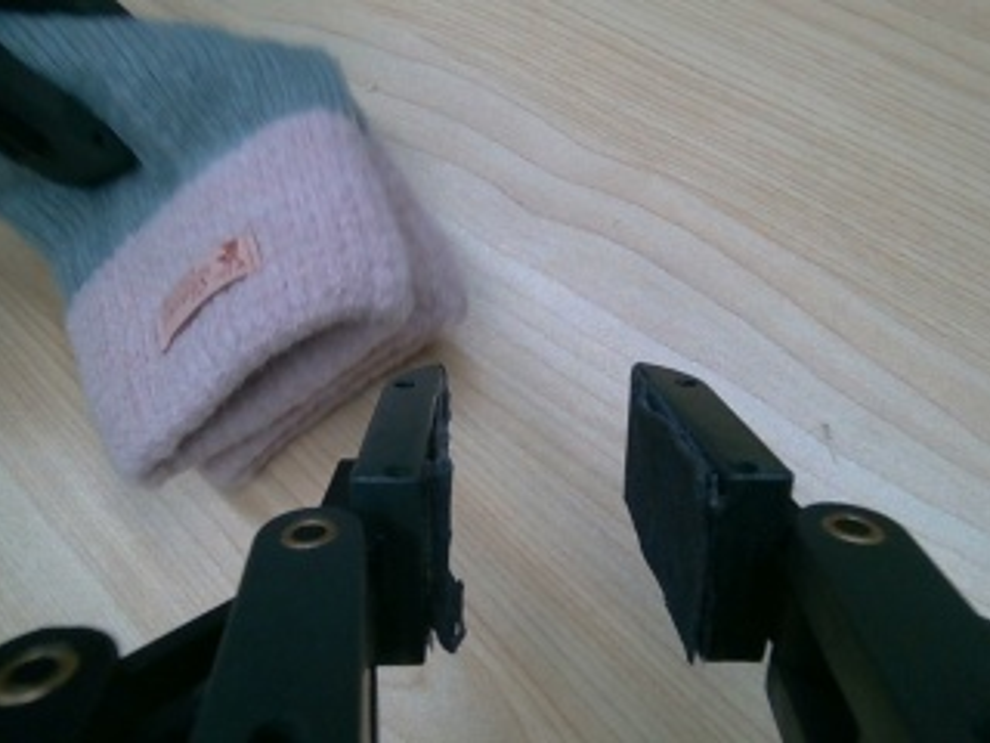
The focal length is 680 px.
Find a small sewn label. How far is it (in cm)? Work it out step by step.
Position in the image: (230, 264)
Opposite edges: (159, 326), (252, 244)
Size in pixels = sqrt((252 - 159)^2 + (326 - 244)^2) = 124 px
Actual size: about 2.8 cm
Depth = focal length * actual size / size in pixels = 680 * 2.8 / 124 = 15.4 cm
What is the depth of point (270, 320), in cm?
14.2
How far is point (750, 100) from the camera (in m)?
0.199
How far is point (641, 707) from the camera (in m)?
0.140
